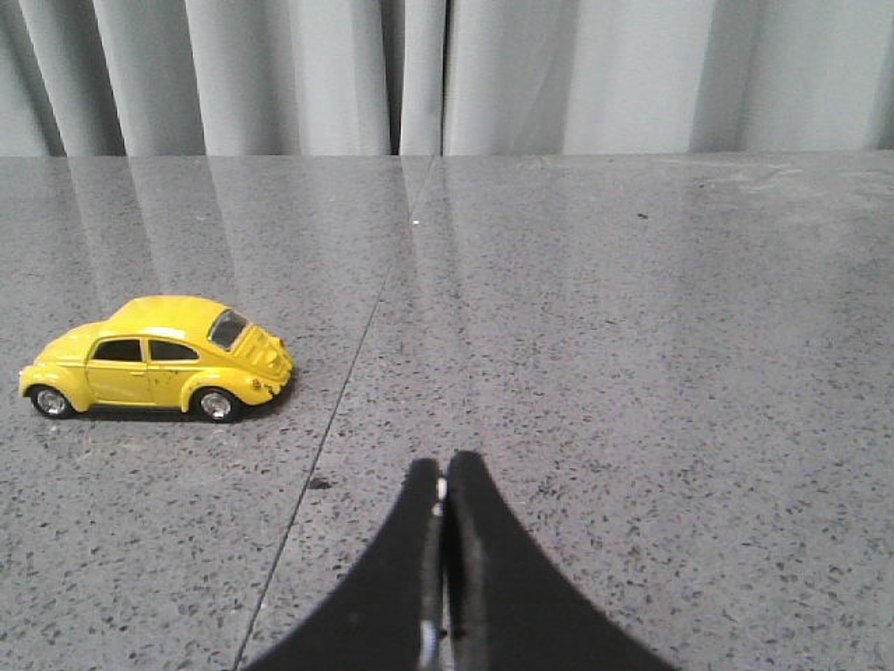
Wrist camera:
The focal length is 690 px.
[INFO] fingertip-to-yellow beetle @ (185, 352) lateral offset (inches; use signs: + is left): 4.1
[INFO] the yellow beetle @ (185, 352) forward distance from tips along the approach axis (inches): 5.9
